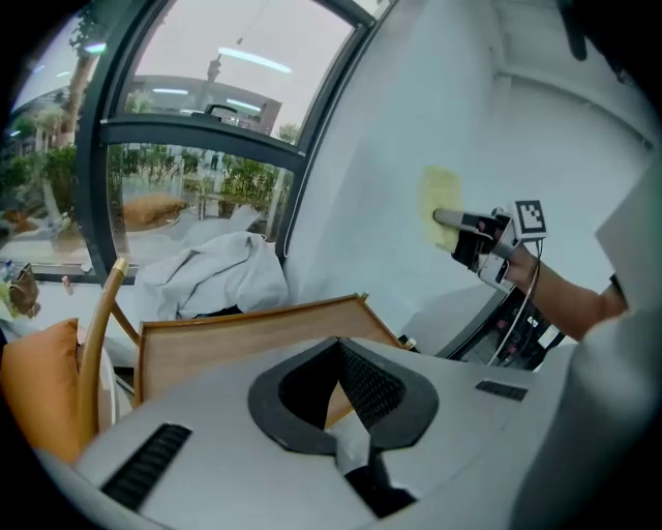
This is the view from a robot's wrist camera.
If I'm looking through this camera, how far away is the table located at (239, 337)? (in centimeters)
~29.8 cm
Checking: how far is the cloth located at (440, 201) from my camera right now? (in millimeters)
~242 mm
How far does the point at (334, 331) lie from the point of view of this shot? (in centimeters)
~42.4 cm
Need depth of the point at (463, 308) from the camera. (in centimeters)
~91.1 cm
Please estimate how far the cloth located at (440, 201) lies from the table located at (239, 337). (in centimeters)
~49.5 cm
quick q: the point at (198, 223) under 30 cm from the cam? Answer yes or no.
no
